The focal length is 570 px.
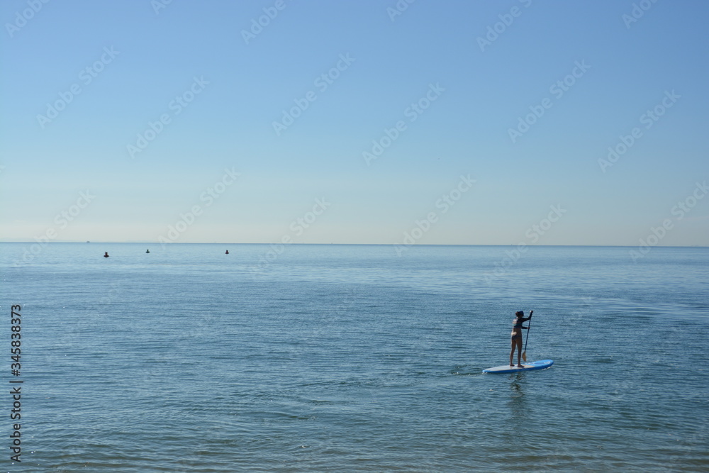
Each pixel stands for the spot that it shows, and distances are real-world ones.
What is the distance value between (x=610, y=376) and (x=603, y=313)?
25528 mm

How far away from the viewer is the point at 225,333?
127 feet

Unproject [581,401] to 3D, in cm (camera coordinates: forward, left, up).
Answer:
(2269, -901, -653)

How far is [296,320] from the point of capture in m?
45.6

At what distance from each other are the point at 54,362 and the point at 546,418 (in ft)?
78.1

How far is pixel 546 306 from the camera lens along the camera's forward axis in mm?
56000

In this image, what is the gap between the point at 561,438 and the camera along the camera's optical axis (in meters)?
18.6

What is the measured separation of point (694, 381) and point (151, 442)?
23.2m

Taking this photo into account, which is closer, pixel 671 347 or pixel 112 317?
pixel 671 347

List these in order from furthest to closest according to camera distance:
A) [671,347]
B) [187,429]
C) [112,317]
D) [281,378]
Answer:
[112,317], [671,347], [281,378], [187,429]

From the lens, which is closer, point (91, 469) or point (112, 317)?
point (91, 469)

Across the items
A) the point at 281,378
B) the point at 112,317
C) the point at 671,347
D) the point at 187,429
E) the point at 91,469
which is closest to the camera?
the point at 91,469

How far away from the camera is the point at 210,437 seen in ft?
60.6

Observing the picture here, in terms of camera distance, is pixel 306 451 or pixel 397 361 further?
pixel 397 361

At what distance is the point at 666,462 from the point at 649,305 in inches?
1746

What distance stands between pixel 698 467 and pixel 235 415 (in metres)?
14.8

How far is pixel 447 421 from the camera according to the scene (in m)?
20.0

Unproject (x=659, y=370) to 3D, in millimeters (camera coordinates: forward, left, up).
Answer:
(27922, -14867, -6542)

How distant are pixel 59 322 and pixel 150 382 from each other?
22.5m

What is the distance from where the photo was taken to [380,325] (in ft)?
141

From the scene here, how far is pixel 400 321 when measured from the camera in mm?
44844

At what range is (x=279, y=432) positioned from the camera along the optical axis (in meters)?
18.9

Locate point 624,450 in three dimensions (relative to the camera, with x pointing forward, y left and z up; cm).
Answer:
(1766, -833, -661)
